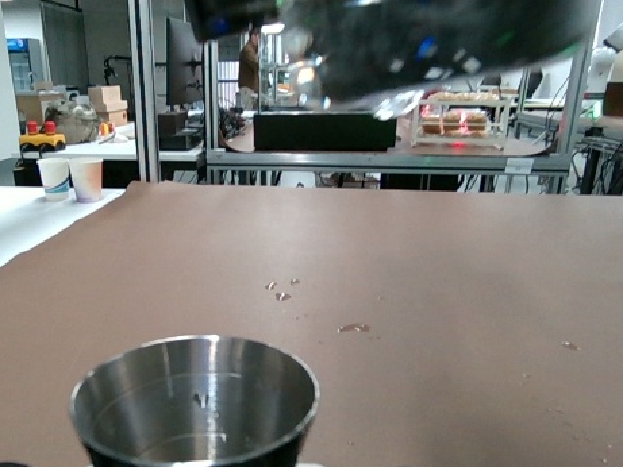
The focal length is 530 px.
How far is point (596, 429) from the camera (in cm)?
37.6
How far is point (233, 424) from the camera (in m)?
0.138
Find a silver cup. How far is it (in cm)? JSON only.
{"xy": [192, 424], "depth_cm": 13.9}
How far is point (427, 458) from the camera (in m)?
0.351
